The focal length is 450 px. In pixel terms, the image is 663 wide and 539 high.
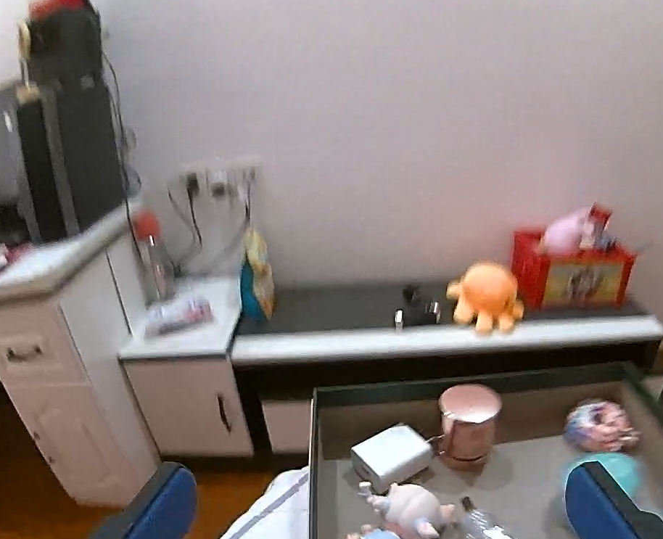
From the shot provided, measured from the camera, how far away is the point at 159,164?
1.221m

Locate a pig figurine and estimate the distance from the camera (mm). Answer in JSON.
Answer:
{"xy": [400, 516], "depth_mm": 240}

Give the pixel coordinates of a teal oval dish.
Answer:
[623, 470]

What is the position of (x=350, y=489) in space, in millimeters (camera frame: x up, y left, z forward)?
(-162, -12, 303)

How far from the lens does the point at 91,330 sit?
0.916 metres

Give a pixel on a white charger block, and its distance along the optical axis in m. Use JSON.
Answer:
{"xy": [392, 457], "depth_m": 0.303}

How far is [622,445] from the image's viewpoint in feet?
0.961

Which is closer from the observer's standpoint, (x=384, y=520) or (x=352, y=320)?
(x=384, y=520)

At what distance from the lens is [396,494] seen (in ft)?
0.834

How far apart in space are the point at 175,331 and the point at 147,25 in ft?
2.839

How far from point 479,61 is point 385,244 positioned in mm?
604

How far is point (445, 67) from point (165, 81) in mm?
766

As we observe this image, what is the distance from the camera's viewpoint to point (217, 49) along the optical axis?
109.7cm

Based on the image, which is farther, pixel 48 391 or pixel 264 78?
pixel 264 78

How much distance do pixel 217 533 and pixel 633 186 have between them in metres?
1.623

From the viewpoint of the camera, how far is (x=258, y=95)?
3.772 ft

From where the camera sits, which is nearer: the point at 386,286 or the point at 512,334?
the point at 512,334

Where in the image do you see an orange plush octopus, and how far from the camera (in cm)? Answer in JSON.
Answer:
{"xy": [486, 293], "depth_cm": 104.5}

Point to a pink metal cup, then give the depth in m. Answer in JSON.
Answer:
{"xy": [469, 424], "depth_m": 0.294}

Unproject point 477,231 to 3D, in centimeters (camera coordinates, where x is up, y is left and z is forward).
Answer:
(12.3, -43.2, 128.8)

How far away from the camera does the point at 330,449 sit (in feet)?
1.091

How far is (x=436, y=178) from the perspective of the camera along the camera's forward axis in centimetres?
123.1

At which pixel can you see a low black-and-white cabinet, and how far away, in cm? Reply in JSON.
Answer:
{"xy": [446, 330], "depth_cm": 106.6}
